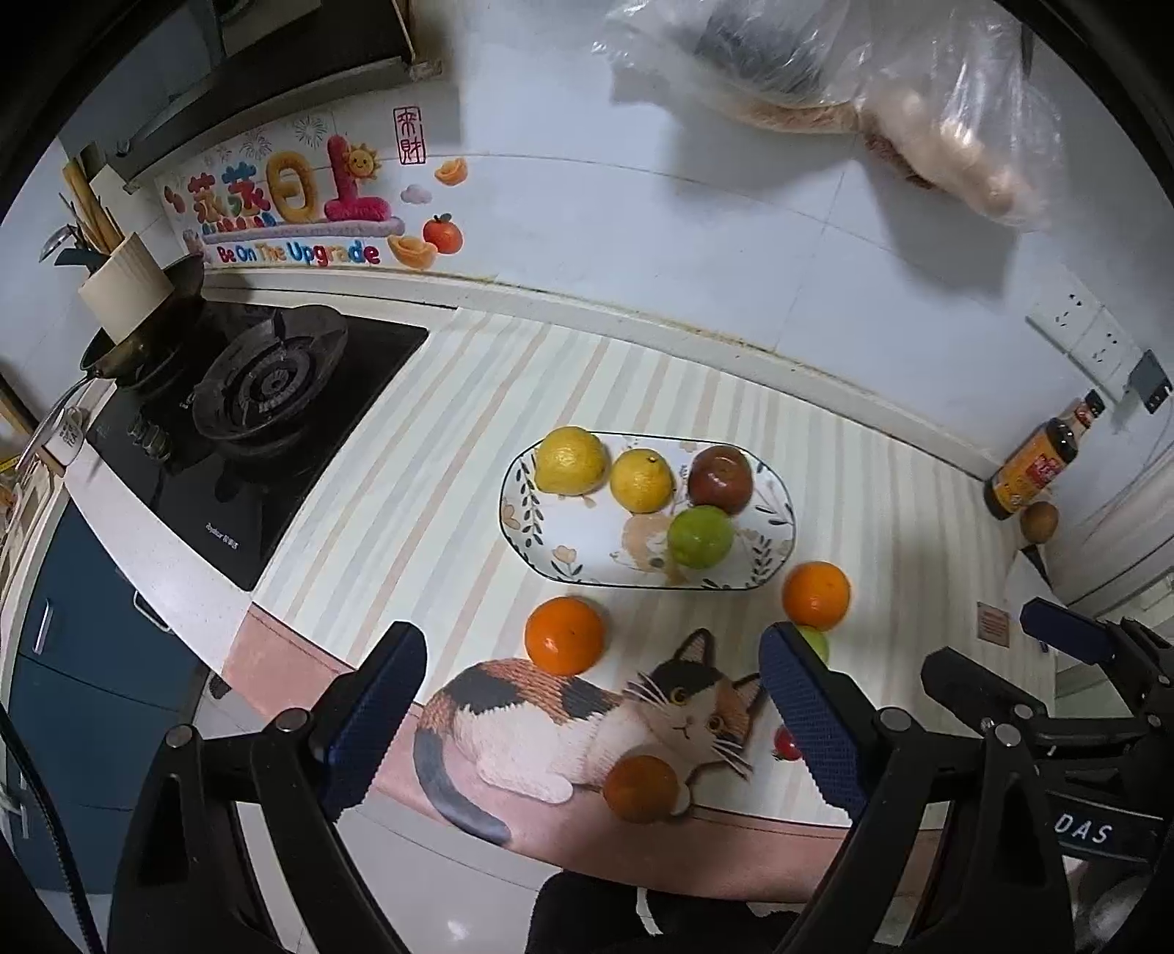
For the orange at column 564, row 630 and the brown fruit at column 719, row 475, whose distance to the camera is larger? The brown fruit.
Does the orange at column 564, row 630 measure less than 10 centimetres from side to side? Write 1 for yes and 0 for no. 1
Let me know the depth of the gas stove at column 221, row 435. 409 millimetres.
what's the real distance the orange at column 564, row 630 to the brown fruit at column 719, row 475 189 millimetres.
